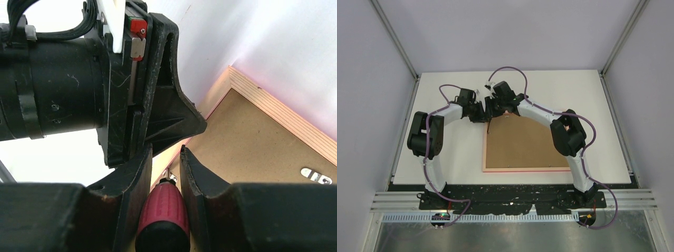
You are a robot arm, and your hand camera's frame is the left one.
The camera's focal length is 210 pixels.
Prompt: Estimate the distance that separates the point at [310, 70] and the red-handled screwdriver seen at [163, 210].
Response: Somewhere around 16.7 cm.

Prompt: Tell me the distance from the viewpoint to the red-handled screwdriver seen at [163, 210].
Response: It's 8.6 cm away.

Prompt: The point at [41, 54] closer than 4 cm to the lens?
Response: No.

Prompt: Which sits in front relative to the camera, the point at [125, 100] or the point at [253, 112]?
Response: Closer: the point at [125, 100]

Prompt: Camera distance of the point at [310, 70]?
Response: 16.9 cm, roughly.

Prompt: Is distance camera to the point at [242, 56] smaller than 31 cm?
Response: Yes.

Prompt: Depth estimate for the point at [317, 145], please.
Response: I'd estimate 16.2 cm.

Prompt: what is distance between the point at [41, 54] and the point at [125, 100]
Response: I'd say 4.5 cm.

